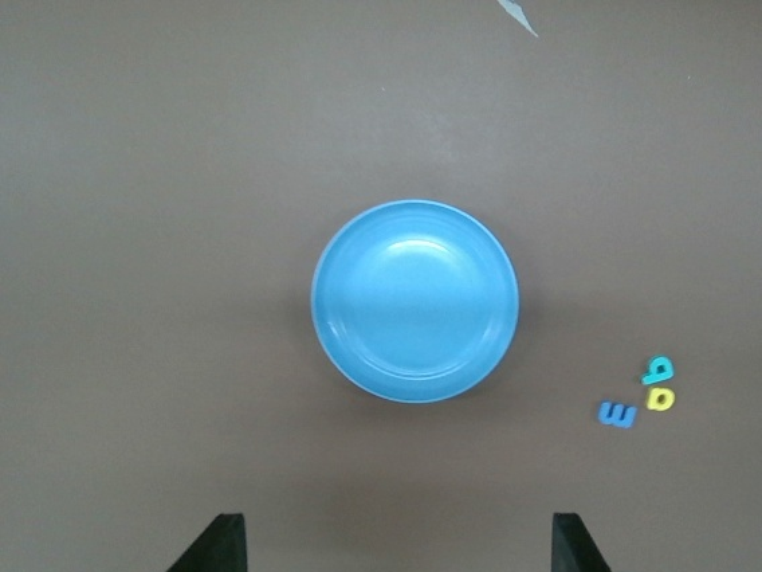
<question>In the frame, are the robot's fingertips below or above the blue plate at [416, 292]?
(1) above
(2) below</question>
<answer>2</answer>
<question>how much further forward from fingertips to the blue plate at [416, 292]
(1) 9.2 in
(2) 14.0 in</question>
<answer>2</answer>
